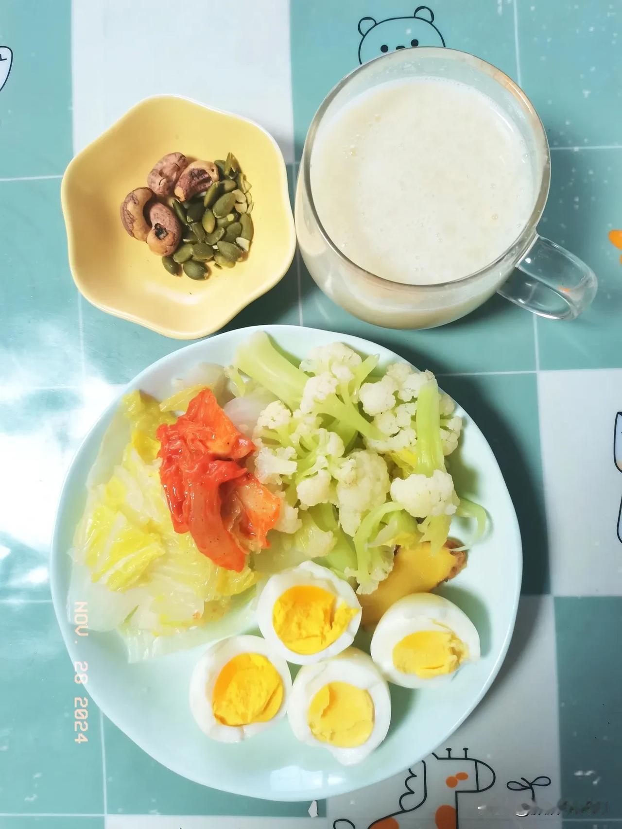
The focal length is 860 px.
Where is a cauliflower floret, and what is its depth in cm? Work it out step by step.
Location: (360, 487)
Edge pixels: (346, 531), (371, 451)
Span in pixels = √((371 - 346)² + (531 - 451)²) = 84 px
True span ≈ 3.5 cm
Depth = focal length × true span / span in pixels = 860 × 3.5 / 84 = 35.8 cm
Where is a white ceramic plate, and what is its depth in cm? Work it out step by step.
Location: (277, 747)
Edge pixels: (75, 661), (519, 588)
Span in pixels = √((519 - 75)² + (661 - 588)²) = 450 px
True span ≈ 19.7 cm
Depth = focal length × true span / span in pixels = 860 × 19.7 / 450 = 37.6 cm
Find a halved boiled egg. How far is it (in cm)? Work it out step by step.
Location: (341, 705)
Edge pixels: (330, 659), (354, 763)
Span in pixels = √((354 - 330)² + (763 - 659)²) = 107 px
True span ≈ 4.6 cm
Depth = focal length × true span / span in pixels = 860 × 4.6 / 107 = 37.0 cm
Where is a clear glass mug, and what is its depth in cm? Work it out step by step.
Location: (457, 298)
Edge pixels: (353, 74), (549, 318)
Span in pixels = √((549 - 353)² + (318 - 74)²) = 313 px
True span ≈ 12.5 cm
Depth = focal length × true span / span in pixels = 860 × 12.5 / 313 = 34.3 cm
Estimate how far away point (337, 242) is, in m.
0.34
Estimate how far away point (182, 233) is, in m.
0.40
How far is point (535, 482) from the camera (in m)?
0.41
